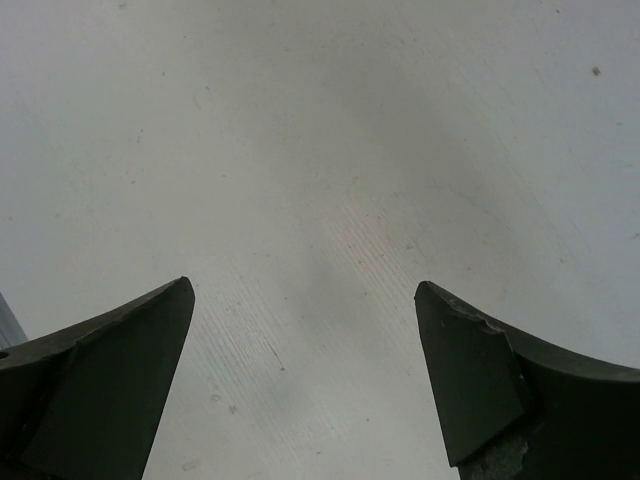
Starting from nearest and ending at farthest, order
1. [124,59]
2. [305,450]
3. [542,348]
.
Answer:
1. [542,348]
2. [305,450]
3. [124,59]

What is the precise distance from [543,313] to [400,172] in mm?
149

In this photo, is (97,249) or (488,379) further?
(97,249)

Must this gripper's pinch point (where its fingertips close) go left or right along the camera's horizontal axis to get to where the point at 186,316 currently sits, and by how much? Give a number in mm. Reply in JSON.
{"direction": "left", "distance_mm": 43}

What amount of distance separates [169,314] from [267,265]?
0.558ft

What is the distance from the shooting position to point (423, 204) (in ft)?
0.969

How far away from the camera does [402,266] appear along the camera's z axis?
0.293 m

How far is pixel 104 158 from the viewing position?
0.306 m

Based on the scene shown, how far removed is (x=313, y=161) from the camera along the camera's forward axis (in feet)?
0.985

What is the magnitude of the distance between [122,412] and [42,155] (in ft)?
0.965

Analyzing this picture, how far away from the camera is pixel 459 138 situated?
0.975 feet

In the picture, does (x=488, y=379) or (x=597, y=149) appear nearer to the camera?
(x=488, y=379)

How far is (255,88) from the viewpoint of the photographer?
30.5cm

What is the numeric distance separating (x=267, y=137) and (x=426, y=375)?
21.6cm

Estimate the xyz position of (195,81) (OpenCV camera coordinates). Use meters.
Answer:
(-0.099, -0.130, 0.307)

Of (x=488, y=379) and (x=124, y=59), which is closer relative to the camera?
(x=488, y=379)

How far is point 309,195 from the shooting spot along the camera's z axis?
0.980 feet

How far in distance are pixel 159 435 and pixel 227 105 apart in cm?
25.7

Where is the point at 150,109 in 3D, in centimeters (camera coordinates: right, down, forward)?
(-13.4, -10.8, 30.7)

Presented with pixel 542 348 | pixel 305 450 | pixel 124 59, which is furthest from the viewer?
pixel 124 59

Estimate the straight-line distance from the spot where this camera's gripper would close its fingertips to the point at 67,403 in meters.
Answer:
0.086

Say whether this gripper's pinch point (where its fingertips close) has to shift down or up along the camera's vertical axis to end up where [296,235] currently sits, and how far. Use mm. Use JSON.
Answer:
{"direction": "up", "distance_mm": 25}

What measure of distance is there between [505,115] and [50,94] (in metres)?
0.359

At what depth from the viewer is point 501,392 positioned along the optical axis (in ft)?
0.266

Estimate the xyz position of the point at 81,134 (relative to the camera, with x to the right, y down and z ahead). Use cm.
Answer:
(-19.0, -8.9, 30.8)

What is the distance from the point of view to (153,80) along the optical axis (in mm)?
308

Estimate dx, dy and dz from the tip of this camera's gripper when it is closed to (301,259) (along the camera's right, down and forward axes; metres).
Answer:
(-0.008, -0.006, 0.147)
